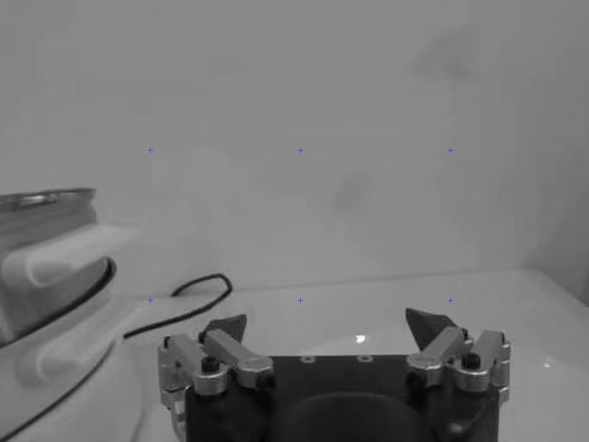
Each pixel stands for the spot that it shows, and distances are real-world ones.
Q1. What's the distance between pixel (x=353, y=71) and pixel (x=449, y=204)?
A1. The distance is about 9.4 inches.

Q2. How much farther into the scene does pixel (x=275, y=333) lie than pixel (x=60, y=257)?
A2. Roughly 10.3 inches.

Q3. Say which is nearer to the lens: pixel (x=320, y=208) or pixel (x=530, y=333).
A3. pixel (x=530, y=333)

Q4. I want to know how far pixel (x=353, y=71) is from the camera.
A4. Around 21.6 inches.

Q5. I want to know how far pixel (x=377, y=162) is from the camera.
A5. Estimated at 22.7 inches.

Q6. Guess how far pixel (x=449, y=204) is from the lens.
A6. 22.9 inches from the camera.

